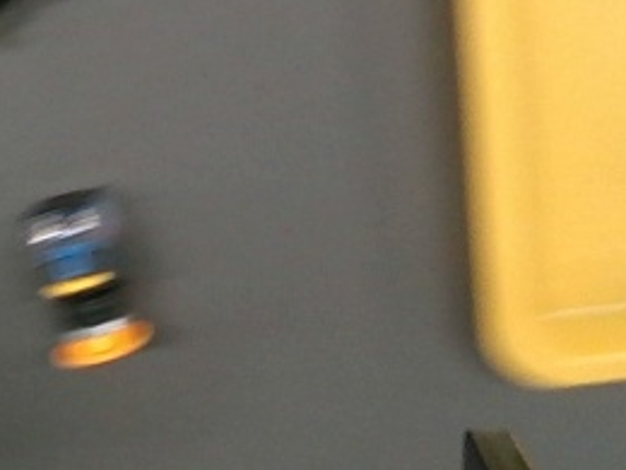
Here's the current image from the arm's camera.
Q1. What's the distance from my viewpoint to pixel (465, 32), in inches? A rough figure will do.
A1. 17 in

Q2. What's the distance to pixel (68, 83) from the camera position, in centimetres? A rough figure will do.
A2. 43 cm

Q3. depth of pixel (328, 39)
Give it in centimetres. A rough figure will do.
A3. 44 cm

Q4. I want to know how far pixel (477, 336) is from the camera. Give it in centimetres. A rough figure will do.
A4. 49 cm

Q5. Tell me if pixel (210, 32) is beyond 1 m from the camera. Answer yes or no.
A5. no

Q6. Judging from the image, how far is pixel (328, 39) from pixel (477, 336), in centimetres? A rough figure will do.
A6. 17 cm

